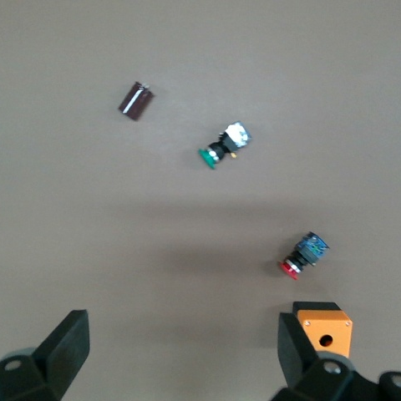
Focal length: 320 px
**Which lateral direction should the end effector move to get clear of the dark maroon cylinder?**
right

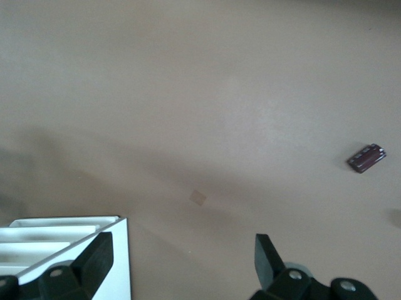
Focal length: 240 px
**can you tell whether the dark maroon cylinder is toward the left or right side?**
right

